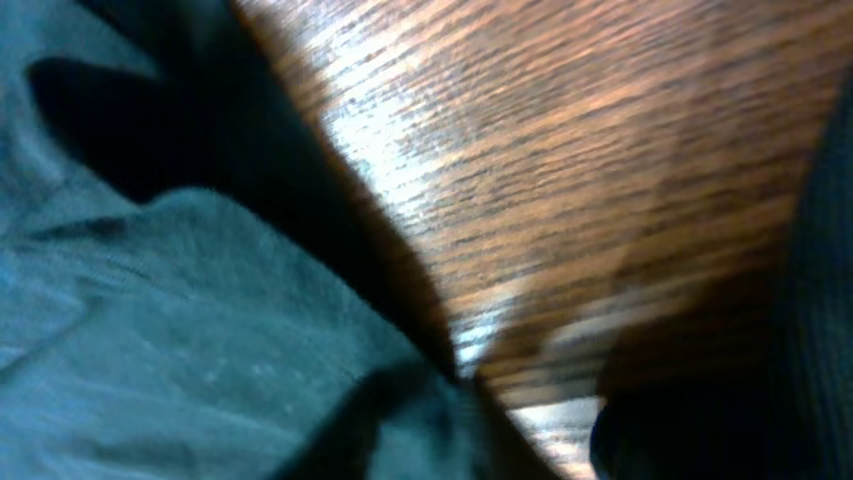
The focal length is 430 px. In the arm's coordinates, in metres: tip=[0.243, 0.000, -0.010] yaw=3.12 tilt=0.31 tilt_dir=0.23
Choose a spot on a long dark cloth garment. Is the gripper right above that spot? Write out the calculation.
Long dark cloth garment: at (205, 362)
Spot straight below the gripper: (421, 397)
Gap right in the image ≈ -0.055 m
Gap up in the image ≈ -0.003 m
Image right, in the arm's axes = (cos(yaw), sin(yaw)) = (cos(3.12), sin(3.12)) = (-1.000, 0.022)
Image up, in the arm's axes = (-sin(yaw), cos(yaw)) = (-0.022, -1.000)
Move = gap right * image right + gap up * image up = -0.055 * (-1.000, 0.022) + (-0.003) * (-0.022, -1.000) = (0.055, 0.002) m
Target = tip + move = (0.243, 0.000) + (0.055, 0.002) = (0.298, 0.002) m
Length of the move = sqrt(0.055^2 + 0.002^2) = 0.055 m
Lined up (within 0.02 m)? 0.055 >= 0.02, so no
